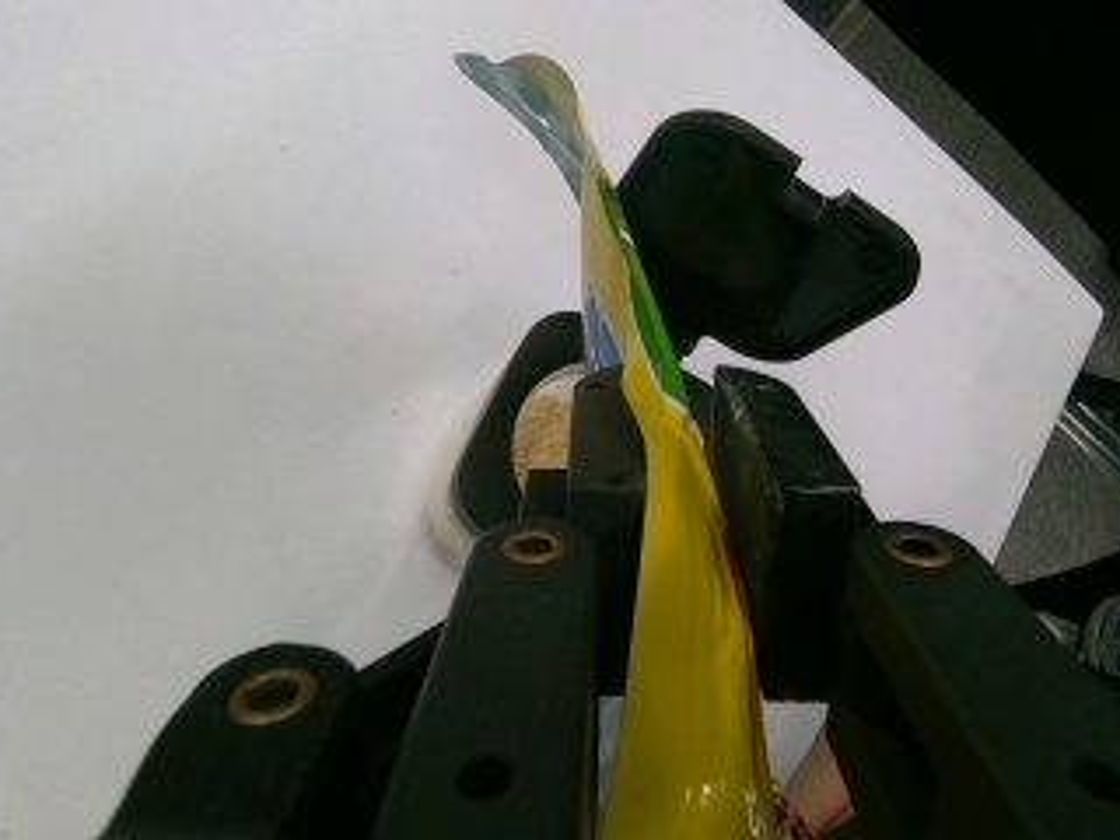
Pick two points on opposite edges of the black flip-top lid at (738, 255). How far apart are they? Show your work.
Physical size ~ 7.3 cm
Endpoints: (623, 176), (848, 331)
Apparent size = sqrt((848 - 623)**2 + (331 - 176)**2) = 273 px
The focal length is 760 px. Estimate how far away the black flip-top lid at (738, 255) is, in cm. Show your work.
Distance from the camera = focal length * physical size / apparent size = 760 * 7.3 / 273 = 20.3 cm
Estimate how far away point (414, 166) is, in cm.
31.2
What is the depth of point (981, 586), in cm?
7.0
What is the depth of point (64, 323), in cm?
25.4
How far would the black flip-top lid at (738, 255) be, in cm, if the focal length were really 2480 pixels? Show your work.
Distance from the camera = focal length * physical size / apparent size = 2480 * 7.3 / 273 = 66.3 cm
